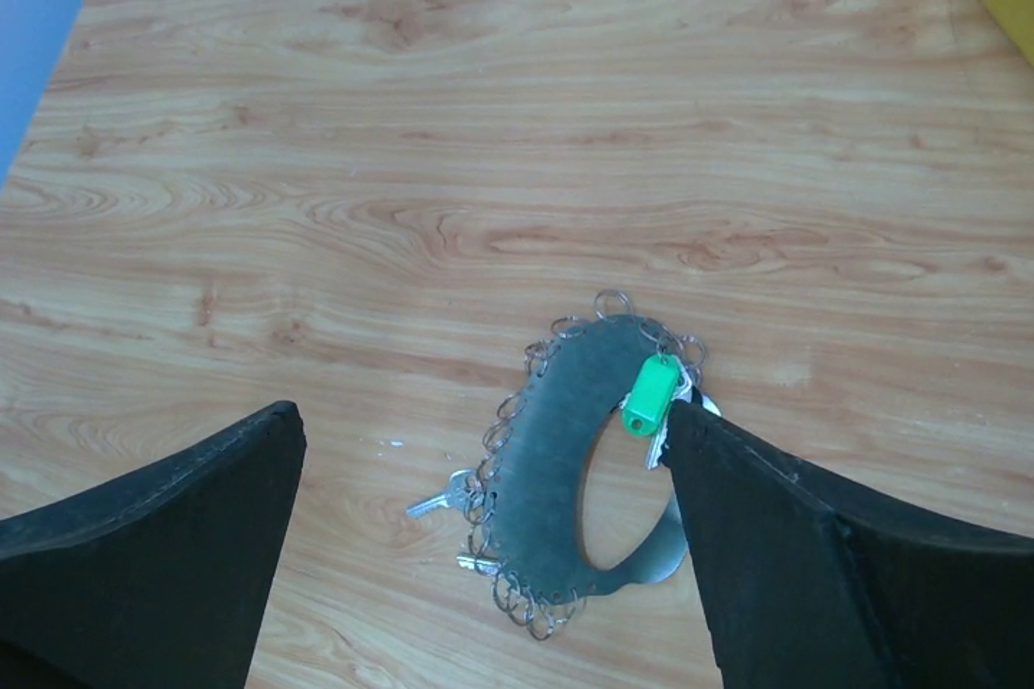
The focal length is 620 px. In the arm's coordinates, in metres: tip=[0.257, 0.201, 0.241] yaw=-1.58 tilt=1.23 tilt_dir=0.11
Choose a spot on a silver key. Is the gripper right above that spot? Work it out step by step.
Silver key: at (451, 498)
Going straight down, the gripper lands at: (603, 495)
Error right in the image ≈ -0.093 m
Error up in the image ≈ 0.001 m
Image right, in the arm's axes = (cos(yaw), sin(yaw)) = (cos(-1.58), sin(-1.58)) = (-0.009, -1.000)
Image up, in the arm's axes = (-sin(yaw), cos(yaw)) = (1.000, -0.009)
Move = error right · image right + error up · image up = -0.093 · (-0.009, -1.000) + 0.001 · (1.000, -0.009) = (0.002, 0.093) m
Target = tip + move = (0.257, 0.201) + (0.002, 0.093) = (0.259, 0.294) m
Length of the move = √(0.002² + 0.093²) = 0.093 m
Lined up (within 0.02 m)? 0.093 ≥ 0.02, so no
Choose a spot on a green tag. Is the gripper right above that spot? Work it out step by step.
Green tag: at (658, 381)
Going straight down, the gripper lands at: (603, 495)
Error right in the image ≈ 0.036 m
Error up in the image ≈ 0.061 m
Image right, in the arm's axes = (cos(yaw), sin(yaw)) = (cos(-1.58), sin(-1.58)) = (-0.009, -1.000)
Image up, in the arm's axes = (-sin(yaw), cos(yaw)) = (1.000, -0.009)
Move = error right · image right + error up · image up = 0.036 · (-0.009, -1.000) + 0.061 · (1.000, -0.009) = (0.061, -0.037) m
Target = tip + move = (0.257, 0.201) + (0.061, -0.037) = (0.318, 0.164) m
Length of the move = √(0.061² + (-0.037)²) = 0.071 m
Lined up (within 0.02 m)? 0.071 ≥ 0.02, so no
